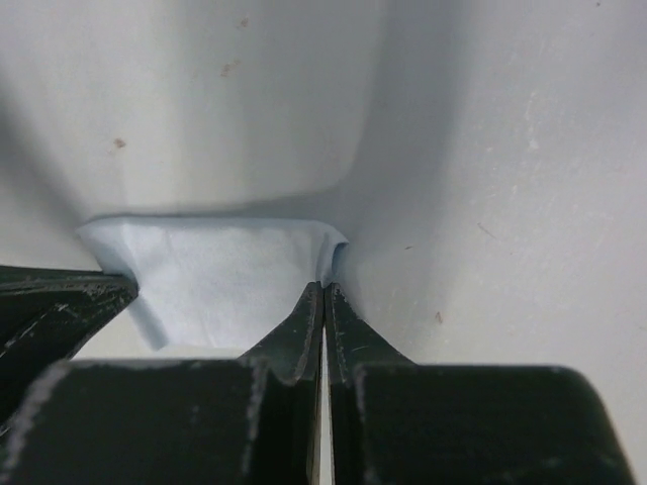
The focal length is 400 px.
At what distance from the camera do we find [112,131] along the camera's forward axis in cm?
15.3

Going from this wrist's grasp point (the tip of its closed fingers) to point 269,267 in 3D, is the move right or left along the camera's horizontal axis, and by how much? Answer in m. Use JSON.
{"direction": "left", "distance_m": 0.023}

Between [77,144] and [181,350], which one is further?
[181,350]

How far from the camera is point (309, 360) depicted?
0.078 m

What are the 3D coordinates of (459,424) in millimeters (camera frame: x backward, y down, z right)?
(-31, 14, 10)

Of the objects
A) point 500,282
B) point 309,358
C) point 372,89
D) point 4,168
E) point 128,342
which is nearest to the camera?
point 309,358

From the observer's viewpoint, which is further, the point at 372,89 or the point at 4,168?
the point at 4,168

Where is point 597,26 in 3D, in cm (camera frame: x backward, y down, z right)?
(-10.1, -5.6, 6.9)

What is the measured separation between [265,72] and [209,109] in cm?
2.5

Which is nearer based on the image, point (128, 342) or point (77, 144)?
point (77, 144)

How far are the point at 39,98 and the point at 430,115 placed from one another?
150 millimetres

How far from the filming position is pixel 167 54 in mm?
133

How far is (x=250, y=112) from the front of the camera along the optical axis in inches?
5.32

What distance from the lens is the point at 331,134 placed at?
0.433ft

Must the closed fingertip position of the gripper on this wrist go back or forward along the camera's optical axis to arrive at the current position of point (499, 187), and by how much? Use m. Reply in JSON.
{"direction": "back", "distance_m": 0.023}

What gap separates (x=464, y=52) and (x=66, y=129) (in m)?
0.152

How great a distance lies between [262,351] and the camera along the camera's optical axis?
84mm

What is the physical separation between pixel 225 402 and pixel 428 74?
0.112 m

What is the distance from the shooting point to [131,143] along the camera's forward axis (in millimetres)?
153

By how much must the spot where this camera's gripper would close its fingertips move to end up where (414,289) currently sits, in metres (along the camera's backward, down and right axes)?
(-0.003, 0.000, 0.035)

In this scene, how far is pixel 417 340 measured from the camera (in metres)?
0.164

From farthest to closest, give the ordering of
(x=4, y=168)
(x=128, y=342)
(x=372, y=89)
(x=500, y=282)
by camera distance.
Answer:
1. (x=128, y=342)
2. (x=4, y=168)
3. (x=500, y=282)
4. (x=372, y=89)

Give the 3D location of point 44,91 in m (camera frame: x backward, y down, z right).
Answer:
(-0.152, -0.060, -0.110)

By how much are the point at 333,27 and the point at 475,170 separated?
62mm

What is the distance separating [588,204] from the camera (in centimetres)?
12.2

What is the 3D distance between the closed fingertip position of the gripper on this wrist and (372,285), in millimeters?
20

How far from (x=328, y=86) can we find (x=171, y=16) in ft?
0.184
